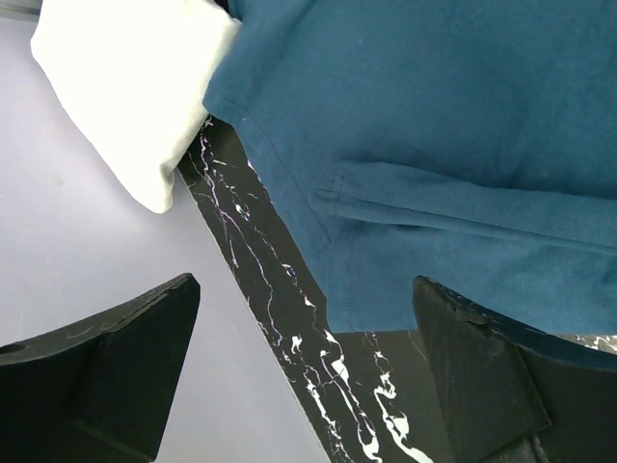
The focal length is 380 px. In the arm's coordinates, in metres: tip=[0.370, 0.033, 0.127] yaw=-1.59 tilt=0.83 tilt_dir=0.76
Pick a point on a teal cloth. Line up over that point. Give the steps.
Teal cloth: pixel (429, 139)
Where the gripper would land: (406, 228)
Error right in the image ≈ 0.001 m
Error up in the image ≈ 0.050 m
Image right, in the arm's axes = (cos(yaw), sin(yaw)) = (cos(-1.59), sin(-1.59)) = (-0.019, -1.000)
Image up, in the arm's axes = (-sin(yaw), cos(yaw)) = (1.000, -0.019)
Move = error right * image right + error up * image up = 0.001 * (-0.019, -1.000) + 0.050 * (1.000, -0.019) = (0.050, -0.002) m
Target = tip + move = (0.370, 0.033) + (0.050, -0.002) = (0.420, 0.031) m
Distance to move = sqrt(0.050^2 + (-0.002)^2) = 0.050 m
Lined up already (within 0.02 m)? 0.050 >= 0.02, so no
